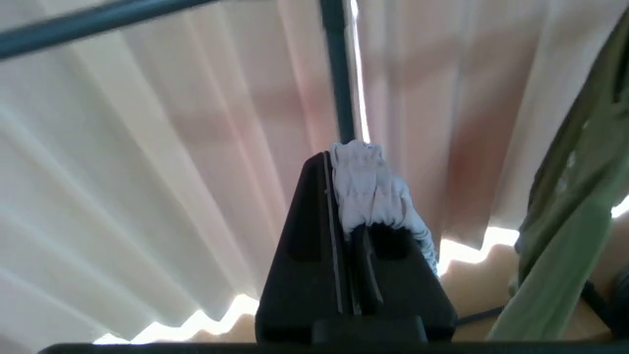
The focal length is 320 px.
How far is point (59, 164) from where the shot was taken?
59.6 centimetres

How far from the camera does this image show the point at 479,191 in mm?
881

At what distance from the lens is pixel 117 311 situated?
98.3 cm

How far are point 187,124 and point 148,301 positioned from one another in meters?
0.679

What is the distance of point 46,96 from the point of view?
0.510 m

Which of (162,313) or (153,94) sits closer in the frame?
(153,94)

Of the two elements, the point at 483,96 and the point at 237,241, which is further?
the point at 237,241

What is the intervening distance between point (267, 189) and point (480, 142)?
50.9cm

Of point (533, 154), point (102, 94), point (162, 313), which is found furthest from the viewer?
point (162, 313)

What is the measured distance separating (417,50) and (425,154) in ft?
0.835

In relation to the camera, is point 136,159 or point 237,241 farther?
point 237,241

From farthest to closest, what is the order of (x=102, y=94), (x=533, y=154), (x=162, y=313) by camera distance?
(x=162, y=313) > (x=533, y=154) > (x=102, y=94)

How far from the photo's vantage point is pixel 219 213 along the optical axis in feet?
2.508

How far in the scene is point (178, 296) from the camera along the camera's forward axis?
991mm

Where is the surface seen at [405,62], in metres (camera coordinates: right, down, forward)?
(0.165, -0.203, 0.567)

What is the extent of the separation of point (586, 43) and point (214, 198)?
820 millimetres

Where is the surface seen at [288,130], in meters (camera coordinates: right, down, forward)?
(-0.048, -0.092, 0.630)

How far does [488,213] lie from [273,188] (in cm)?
66.9

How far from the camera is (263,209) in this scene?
77.9 cm

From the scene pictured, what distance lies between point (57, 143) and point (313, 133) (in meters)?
0.466

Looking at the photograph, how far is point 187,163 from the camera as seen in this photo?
0.648 m

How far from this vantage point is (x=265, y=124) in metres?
0.610

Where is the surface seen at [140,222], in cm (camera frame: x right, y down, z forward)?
(-40.1, 10.7, 73.7)
